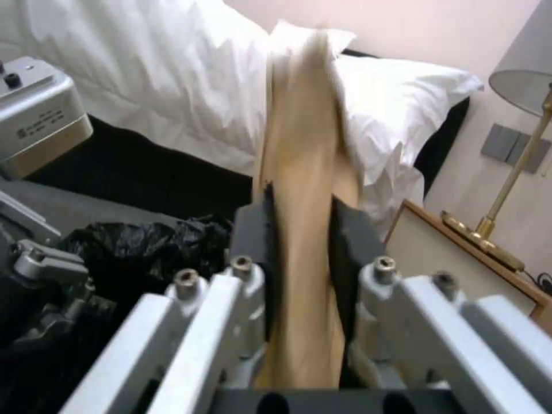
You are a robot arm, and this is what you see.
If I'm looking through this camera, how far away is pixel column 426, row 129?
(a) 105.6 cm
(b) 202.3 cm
(a)
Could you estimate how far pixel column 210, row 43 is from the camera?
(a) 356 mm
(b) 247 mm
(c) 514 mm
(c)
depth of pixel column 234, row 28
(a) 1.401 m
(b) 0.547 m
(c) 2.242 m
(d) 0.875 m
(b)
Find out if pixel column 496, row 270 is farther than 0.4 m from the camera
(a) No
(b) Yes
(b)
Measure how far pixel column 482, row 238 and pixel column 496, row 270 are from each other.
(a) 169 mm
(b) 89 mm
(b)
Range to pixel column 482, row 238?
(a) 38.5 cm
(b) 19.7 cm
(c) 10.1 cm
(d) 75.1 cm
(d)
